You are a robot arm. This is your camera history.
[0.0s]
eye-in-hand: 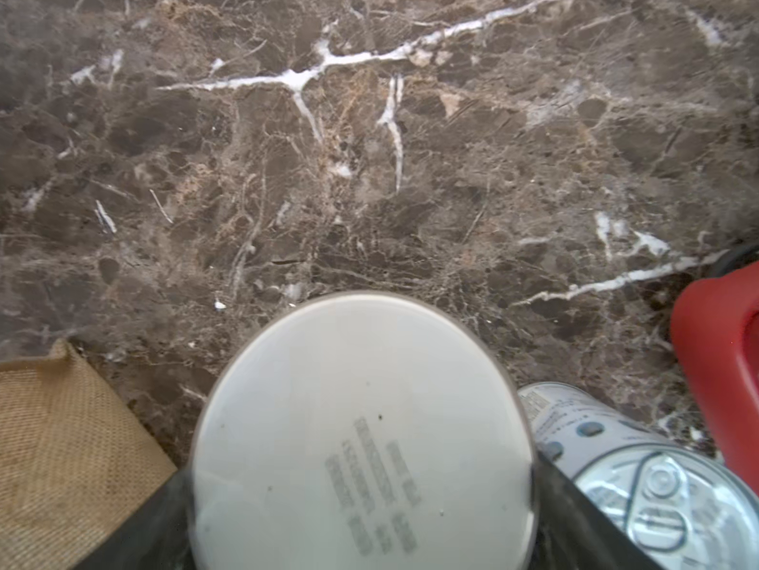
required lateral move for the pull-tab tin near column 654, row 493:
right
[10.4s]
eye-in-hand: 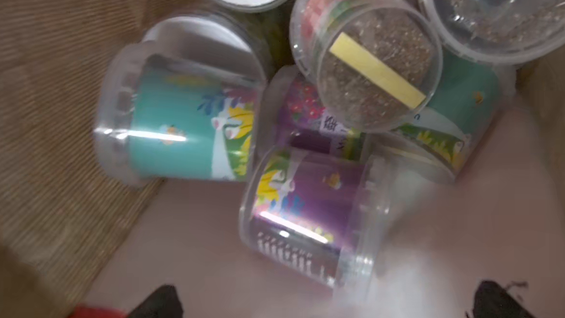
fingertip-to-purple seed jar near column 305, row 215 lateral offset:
left 0.01 metres
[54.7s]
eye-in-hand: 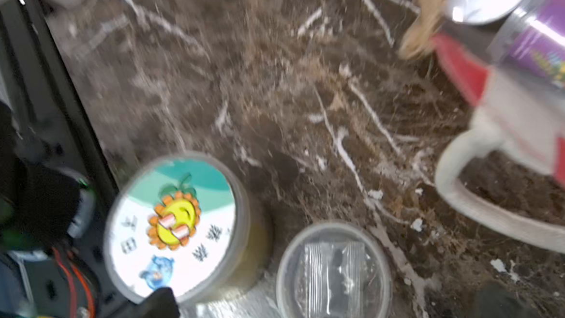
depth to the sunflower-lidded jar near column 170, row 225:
0.19 metres
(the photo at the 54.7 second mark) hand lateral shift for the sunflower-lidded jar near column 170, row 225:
left 0.09 metres
